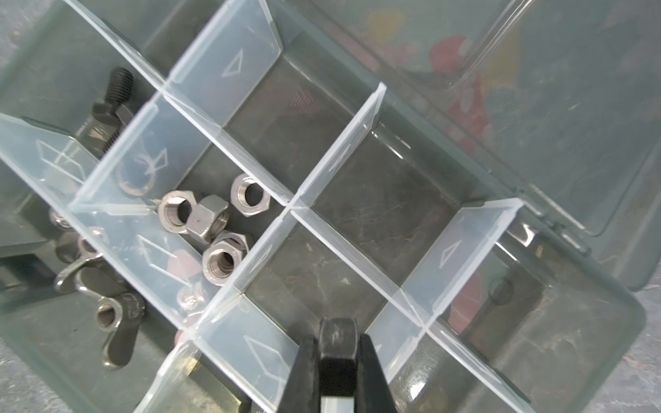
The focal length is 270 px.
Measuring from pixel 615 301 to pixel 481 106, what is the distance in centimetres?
11.6

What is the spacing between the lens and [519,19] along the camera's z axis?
6.53 inches

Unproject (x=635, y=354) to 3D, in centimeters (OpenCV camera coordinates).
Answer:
(18.3, 8.3, 15.9)

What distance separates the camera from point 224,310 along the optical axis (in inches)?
5.42

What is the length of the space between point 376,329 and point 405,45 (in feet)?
0.534

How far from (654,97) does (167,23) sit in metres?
0.308

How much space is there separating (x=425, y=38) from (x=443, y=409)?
8.39 inches

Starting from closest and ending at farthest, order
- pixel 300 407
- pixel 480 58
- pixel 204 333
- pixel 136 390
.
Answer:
pixel 300 407 < pixel 204 333 < pixel 136 390 < pixel 480 58

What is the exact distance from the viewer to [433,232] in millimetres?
163

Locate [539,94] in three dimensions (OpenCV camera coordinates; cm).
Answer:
(13.1, -6.5, 16.4)

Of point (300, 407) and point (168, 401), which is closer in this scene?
point (300, 407)

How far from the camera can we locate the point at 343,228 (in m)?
0.167

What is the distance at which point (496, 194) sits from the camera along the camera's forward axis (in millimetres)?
121

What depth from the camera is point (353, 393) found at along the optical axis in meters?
0.077

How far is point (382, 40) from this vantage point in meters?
0.170

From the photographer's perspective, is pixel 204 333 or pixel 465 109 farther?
pixel 465 109

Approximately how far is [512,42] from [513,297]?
14.9cm

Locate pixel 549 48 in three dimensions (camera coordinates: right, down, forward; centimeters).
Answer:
(13.8, -9.3, 16.4)

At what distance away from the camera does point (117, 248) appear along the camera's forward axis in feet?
0.401

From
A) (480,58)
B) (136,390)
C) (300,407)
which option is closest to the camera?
(300,407)

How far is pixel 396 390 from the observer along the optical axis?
163 mm

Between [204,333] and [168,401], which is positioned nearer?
[204,333]

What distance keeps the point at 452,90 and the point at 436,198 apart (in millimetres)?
65
